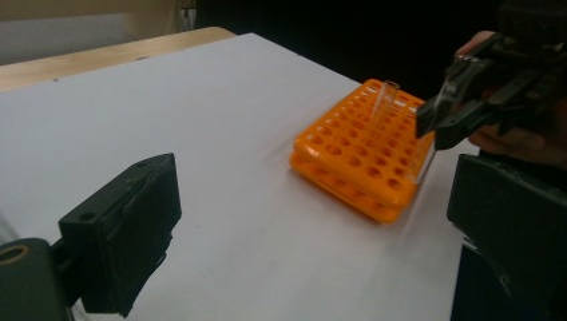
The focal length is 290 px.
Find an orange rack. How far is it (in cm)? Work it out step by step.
Location: (363, 157)
Edges: (324, 115), (422, 174)
Apparent size = √((422 − 324)² + (174 − 115)²) = 114 px
Real size ≈ 12.3 cm
Depth = focal length × real size ÷ apparent size = 290 × 12.3 ÷ 114 = 31.3 cm
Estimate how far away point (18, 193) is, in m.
0.234
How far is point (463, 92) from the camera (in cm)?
22.8
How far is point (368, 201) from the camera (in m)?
0.282
